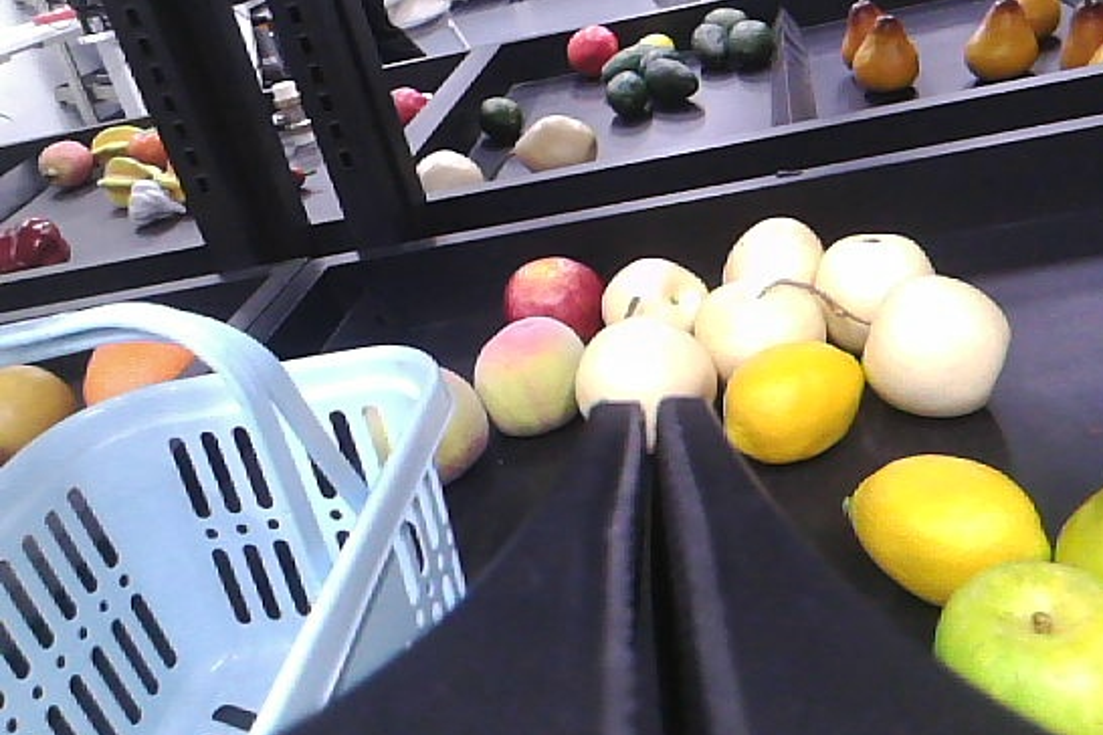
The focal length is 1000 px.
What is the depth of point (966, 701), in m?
0.06
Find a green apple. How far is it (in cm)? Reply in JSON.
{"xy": [1035, 633], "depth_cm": 35.0}
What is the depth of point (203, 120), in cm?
85.4
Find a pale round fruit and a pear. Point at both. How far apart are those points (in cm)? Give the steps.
Pale round fruit: pixel (940, 336), depth ~ 55.4 cm
Pear: pixel (1003, 51), depth ~ 109.8 cm
Offset across the image ~ 34.2 cm
Depth offset = 109.8 - 55.4 = 54.4 cm
Total distance = sqrt(offset across the image**2 + depth offset**2) = sqrt(34.2**2 + 54.4**2) = 64.3 cm
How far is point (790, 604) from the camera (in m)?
0.08
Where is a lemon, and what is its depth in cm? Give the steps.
Pixel: (936, 517)
Edges: (869, 554), (1021, 488)
Size in pixels = sqrt((1021 - 869)**2 + (554 - 488)**2) = 166 px
True size ~ 7.3 cm
Depth = focal length * true size / size in pixels = 1000 * 7.3 / 166 = 44.0 cm
